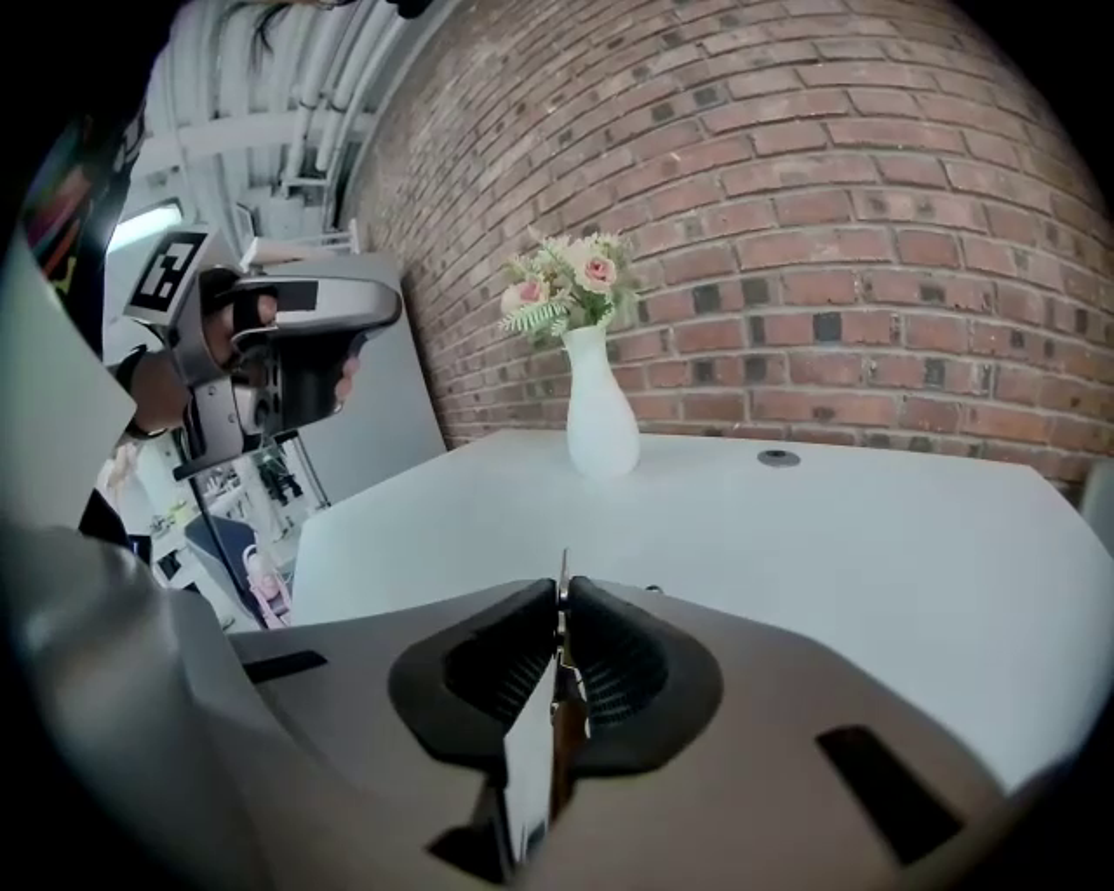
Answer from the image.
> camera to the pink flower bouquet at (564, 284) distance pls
The estimated depth of the pink flower bouquet at (564, 284) from the camera is 25.8 cm.
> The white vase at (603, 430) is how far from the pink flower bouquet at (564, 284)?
The 3D distance between the pink flower bouquet at (564, 284) and the white vase at (603, 430) comes to 18.5 cm.
